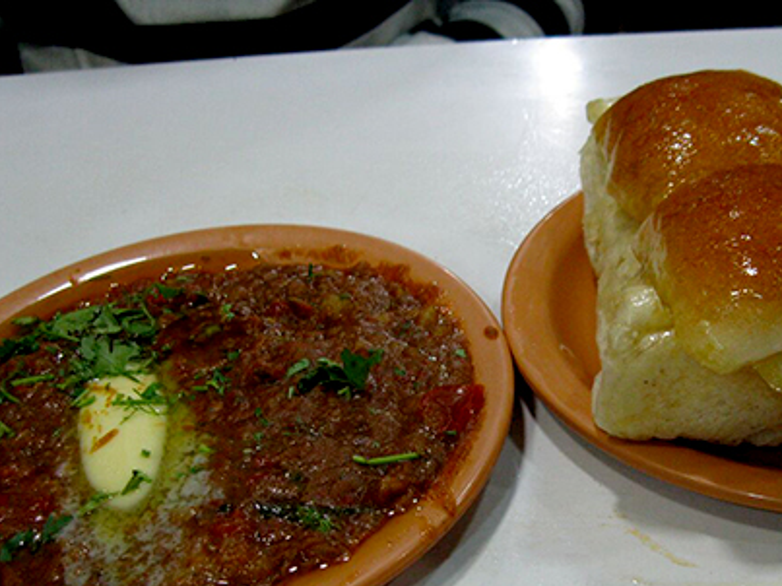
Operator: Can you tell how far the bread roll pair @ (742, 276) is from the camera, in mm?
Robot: 260 mm.
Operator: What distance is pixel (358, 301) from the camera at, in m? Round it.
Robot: 0.33 m.
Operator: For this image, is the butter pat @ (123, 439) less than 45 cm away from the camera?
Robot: Yep.
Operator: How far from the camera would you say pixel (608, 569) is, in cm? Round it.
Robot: 28 cm.
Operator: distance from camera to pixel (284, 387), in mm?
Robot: 305 mm.
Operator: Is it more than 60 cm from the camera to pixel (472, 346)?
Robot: Nope.
